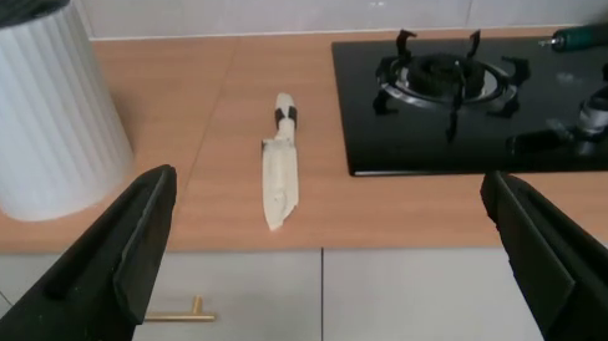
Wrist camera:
the spot at column 495, row 59 camera range	0.680 meters.
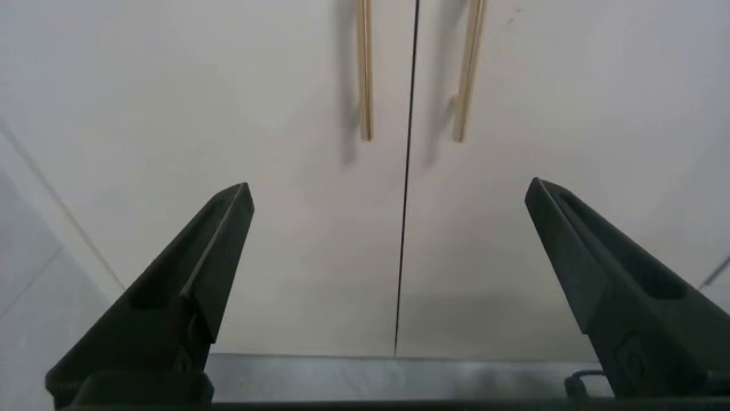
the spot at column 611, row 153 camera range	0.327 meters.
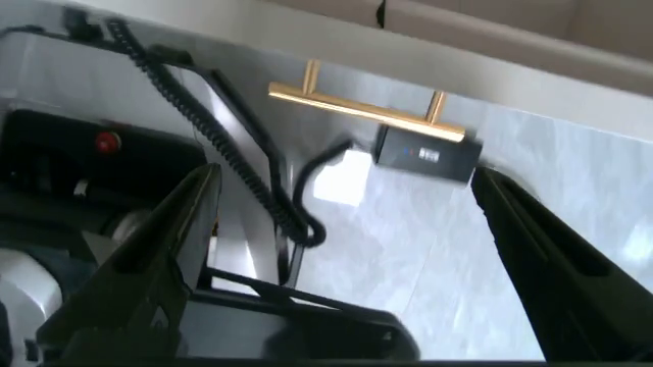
the spot at column 390, row 253 camera range	0.818 meters.
